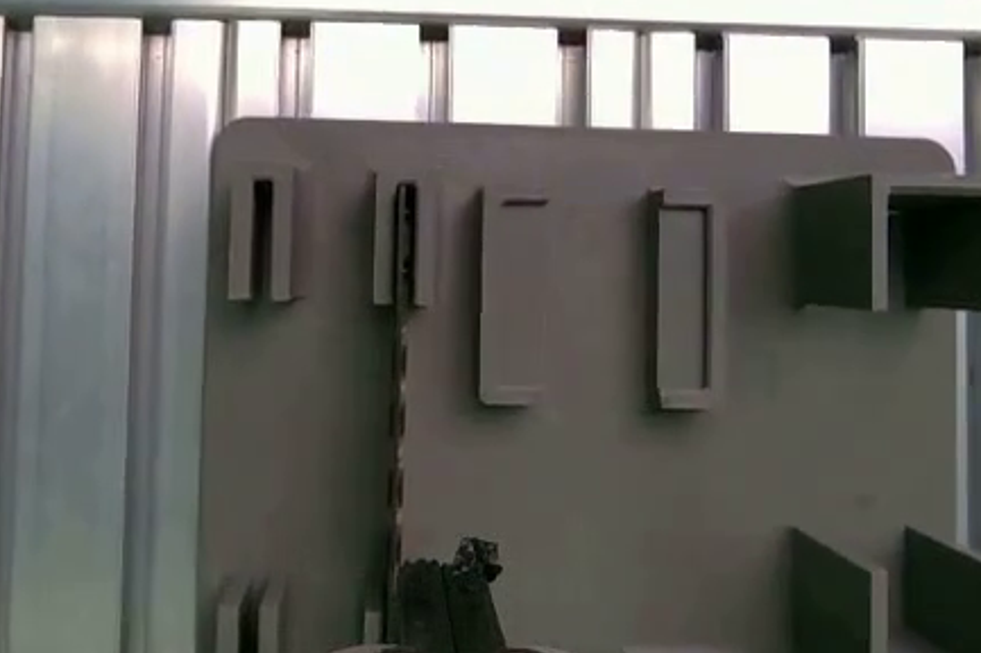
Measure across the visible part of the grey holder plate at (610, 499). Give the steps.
Actual size ≈ 20.8 cm
Opposite edges: (204, 421), (956, 445)
Apparent size = √((956 - 204)² + (445 - 421)²) = 752 px
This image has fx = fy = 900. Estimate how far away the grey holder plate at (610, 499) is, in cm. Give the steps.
Depth = focal length × actual size / apparent size = 900 × 20.8 / 752 = 24.9 cm
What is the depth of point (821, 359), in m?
0.248
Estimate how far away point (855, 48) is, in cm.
26.1
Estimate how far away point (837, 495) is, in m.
0.245
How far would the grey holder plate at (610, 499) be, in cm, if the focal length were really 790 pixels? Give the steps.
Depth = focal length × actual size / apparent size = 790 × 20.8 / 752 = 21.9 cm
